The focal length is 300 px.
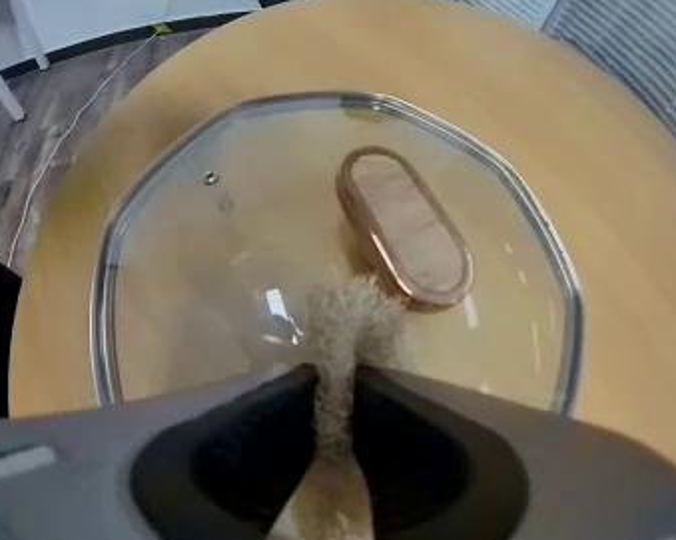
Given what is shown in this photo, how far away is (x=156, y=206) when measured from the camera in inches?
6.83

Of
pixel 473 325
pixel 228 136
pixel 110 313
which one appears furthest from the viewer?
pixel 228 136

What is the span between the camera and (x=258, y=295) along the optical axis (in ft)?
0.545

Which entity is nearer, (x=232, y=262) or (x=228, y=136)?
(x=232, y=262)

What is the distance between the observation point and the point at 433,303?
108 mm

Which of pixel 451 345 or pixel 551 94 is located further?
pixel 551 94

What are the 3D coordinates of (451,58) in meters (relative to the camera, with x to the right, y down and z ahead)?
(0.141, -0.253, 0.298)

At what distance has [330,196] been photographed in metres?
0.196

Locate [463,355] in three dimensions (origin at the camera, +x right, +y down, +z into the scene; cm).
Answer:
(7.3, 5.2, 17.1)

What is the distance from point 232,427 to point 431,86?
12.71 inches

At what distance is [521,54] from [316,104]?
37.8 centimetres

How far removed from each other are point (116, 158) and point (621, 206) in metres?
0.477

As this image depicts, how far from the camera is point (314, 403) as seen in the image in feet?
0.342

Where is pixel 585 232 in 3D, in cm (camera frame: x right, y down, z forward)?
(22.2, -2.6, 22.5)

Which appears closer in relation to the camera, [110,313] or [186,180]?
[110,313]

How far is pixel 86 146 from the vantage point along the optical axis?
0.600 ft

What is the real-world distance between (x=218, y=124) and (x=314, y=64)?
125mm

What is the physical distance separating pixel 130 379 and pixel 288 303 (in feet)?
0.307

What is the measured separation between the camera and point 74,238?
0.158 m

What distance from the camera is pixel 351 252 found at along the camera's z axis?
0.184m

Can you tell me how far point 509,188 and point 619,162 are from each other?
23.2 centimetres

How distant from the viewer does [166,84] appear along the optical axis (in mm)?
217

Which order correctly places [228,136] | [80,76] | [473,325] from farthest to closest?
1. [80,76]
2. [228,136]
3. [473,325]
